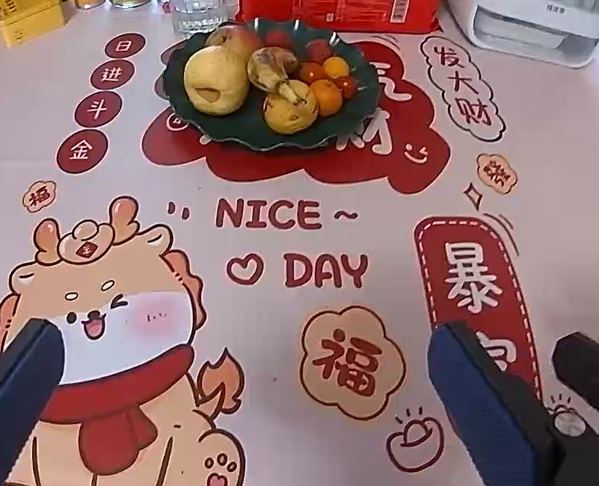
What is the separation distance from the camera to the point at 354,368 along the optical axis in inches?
13.02

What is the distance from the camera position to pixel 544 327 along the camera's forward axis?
0.361 meters

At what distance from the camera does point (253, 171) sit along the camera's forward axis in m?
0.427

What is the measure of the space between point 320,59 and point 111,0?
354 millimetres

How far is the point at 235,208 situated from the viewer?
40.1 cm

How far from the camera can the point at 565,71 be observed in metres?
0.601

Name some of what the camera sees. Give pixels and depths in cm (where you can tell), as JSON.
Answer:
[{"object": "spotted banana", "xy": [270, 66], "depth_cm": 38.8}, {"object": "pear", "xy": [215, 78], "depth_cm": 40.6}, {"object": "yellow box", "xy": [25, 7], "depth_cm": 51.0}, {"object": "apple", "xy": [236, 37], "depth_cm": 45.0}, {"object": "glass", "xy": [197, 2]}, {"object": "dark green plate", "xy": [229, 133], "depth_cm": 43.4}]

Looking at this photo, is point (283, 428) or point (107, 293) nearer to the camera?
point (283, 428)

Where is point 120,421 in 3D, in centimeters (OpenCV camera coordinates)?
(-12.1, 12.8, 28.8)

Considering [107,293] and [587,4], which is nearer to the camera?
[107,293]

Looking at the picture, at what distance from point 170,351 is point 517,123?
0.468 metres

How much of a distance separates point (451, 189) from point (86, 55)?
0.476 metres

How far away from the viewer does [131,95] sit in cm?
47.5

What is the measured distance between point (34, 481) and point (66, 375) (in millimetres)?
88

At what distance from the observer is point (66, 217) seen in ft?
1.238

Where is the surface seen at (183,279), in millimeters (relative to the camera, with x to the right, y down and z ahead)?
(-91, 30, 357)

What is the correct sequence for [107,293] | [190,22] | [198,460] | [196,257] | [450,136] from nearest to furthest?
[198,460] < [107,293] < [196,257] < [450,136] < [190,22]

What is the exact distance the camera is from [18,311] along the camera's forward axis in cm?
32.2
